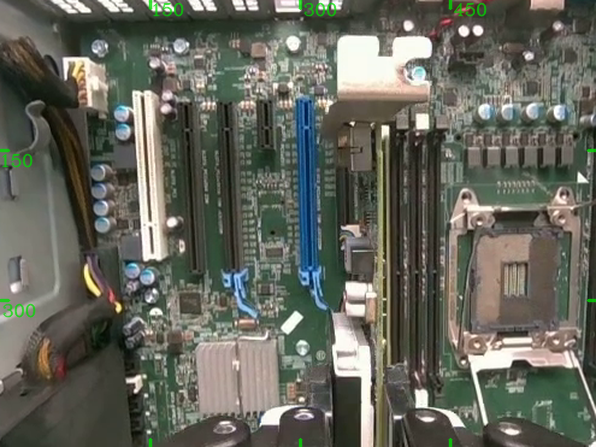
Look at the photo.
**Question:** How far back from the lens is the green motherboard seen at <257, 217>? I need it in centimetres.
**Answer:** 26.1 centimetres

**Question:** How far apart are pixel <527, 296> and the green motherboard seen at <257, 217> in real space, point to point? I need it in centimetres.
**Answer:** 15.9 centimetres

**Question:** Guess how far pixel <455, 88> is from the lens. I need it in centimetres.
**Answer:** 25.3 centimetres

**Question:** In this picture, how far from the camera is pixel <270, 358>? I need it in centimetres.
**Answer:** 26.2 centimetres

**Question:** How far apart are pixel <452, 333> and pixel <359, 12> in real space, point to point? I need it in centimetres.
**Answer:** 18.1 centimetres

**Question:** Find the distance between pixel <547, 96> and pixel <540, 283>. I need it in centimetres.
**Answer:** 10.4 centimetres

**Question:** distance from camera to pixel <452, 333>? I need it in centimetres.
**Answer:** 26.3 centimetres

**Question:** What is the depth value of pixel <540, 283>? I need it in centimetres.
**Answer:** 26.0 centimetres

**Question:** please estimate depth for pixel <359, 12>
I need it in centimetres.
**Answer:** 24.7 centimetres

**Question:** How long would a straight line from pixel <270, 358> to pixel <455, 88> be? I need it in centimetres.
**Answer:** 17.9 centimetres

